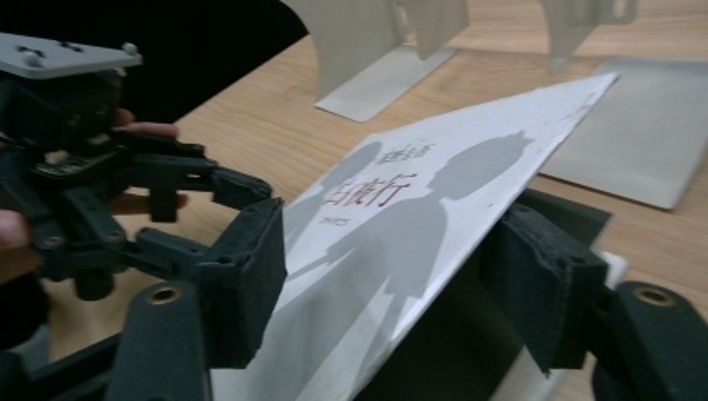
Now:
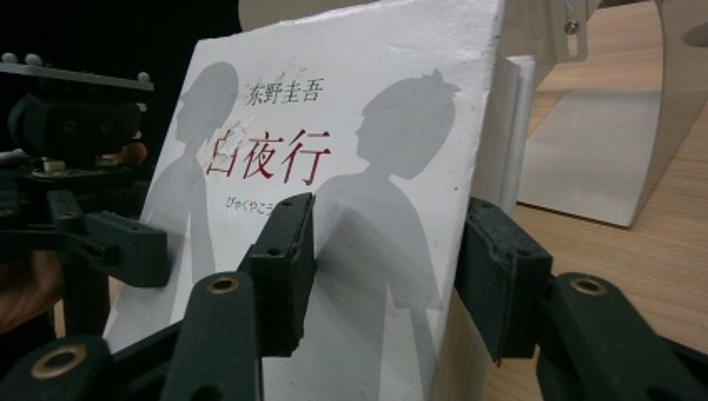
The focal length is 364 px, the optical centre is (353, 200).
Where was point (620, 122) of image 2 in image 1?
[665, 95]
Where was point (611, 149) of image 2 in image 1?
[654, 124]
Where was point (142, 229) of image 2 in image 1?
moved
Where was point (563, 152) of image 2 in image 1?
[599, 125]
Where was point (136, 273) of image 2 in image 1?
moved
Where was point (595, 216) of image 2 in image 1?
[633, 196]
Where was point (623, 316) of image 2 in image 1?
on the gripper
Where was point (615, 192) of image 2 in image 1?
[657, 172]
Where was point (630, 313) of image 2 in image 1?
on the gripper
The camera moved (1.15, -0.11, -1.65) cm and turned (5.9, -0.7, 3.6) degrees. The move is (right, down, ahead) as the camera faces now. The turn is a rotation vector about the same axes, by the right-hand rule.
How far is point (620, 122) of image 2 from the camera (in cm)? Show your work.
Same point in image 1: (665, 95)
Lens distortion: small
With the camera's turn undone = (665, 95) rotated by (-5.9, 0.7, -3.6) degrees = (658, 115)
Shift in x = 658 - 620 = 38 px
Pixels from centre = 658 - 353 = 305 px
Depth = (focal length * move right - pixels from centre * move ahead) / shift = (364 * 1.15 - 305 * (-1.65)) / 38 = (418.6 - (-503.25)) / 38 = 921.85 / 38 = 24.3 cm
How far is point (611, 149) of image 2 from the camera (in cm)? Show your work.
Same point in image 1: (654, 124)
Lens distortion: small
With the camera's turn undone = (654, 124) rotated by (-5.9, 0.7, -3.6) degrees = (652, 143)
Shift in x = 652 - 611 = 41 px
Pixels from centre = 652 - 353 = 299 px
Depth = (focal length * move right - pixels from centre * move ahead) / shift = (364 * 1.15 - 299 * (-1.65)) / 41 = (418.6 - (-493.35)) / 41 = 911.95 / 41 = 22.2 cm
